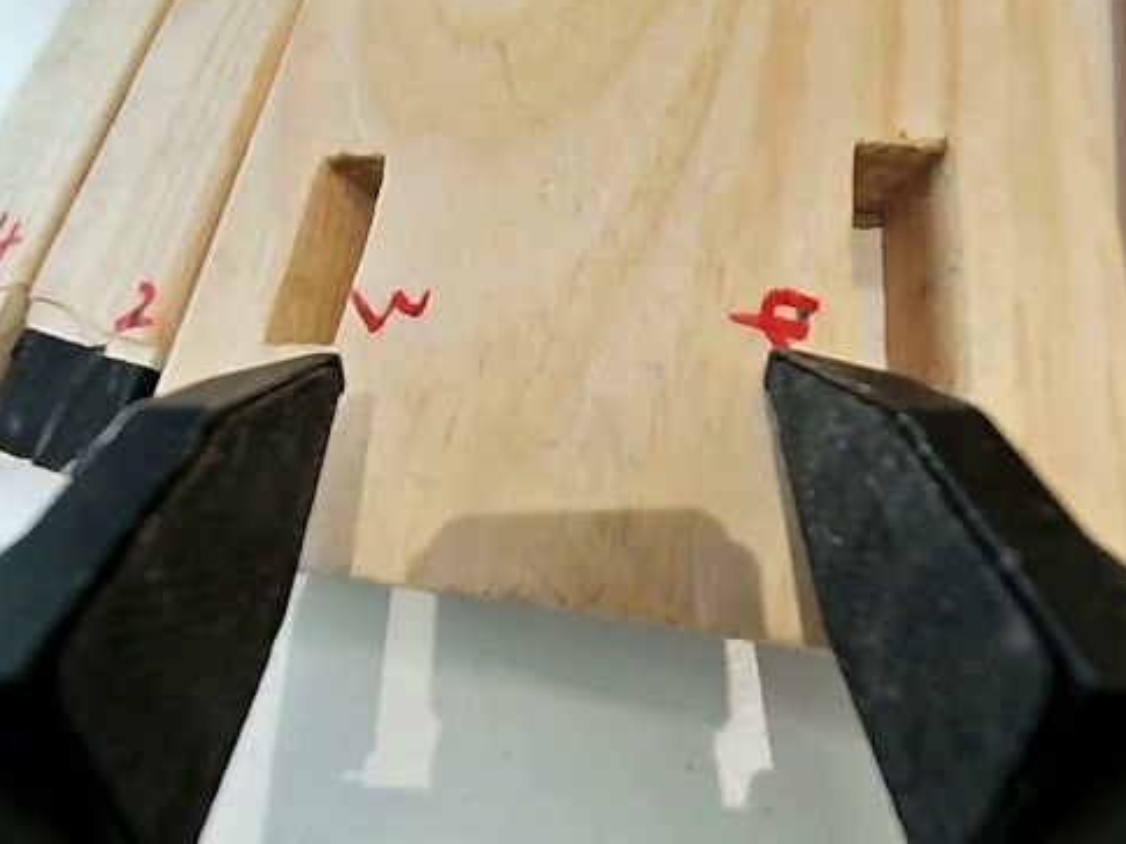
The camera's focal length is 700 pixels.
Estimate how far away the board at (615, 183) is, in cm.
11.9
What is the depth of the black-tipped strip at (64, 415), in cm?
12.8
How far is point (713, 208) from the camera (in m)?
0.113
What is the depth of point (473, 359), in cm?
11.0
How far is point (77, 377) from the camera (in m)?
0.138
